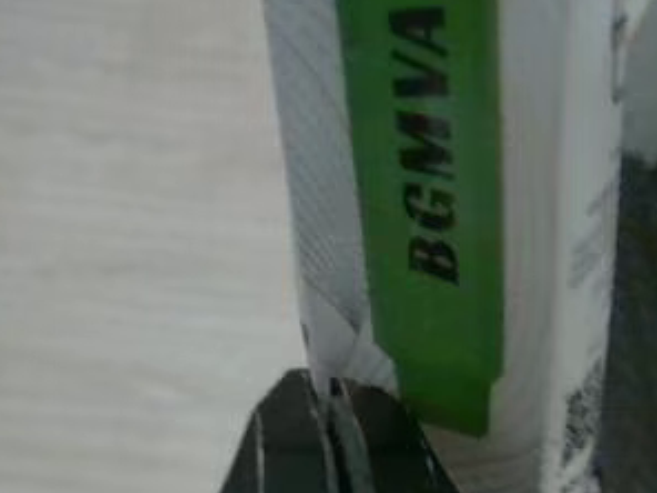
> Work out how far the surface at (176, 296) is from the camera's viewpoint.
(1) 22 inches (2) 36 inches
(2) 36 inches
> Work out how far the surface at (147, 309) is from the camera's viewpoint.
(1) 35 inches (2) 138 inches (3) 69 inches (4) 273 inches
(1) 35 inches
> Work out how far the surface at (12, 374) is from the camera's viewpoint.
(1) 33 inches (2) 15 inches
(1) 33 inches
> Work out how far the surface at (105, 449) is from the camera's viewpoint.
(1) 32 inches (2) 18 inches
(1) 32 inches
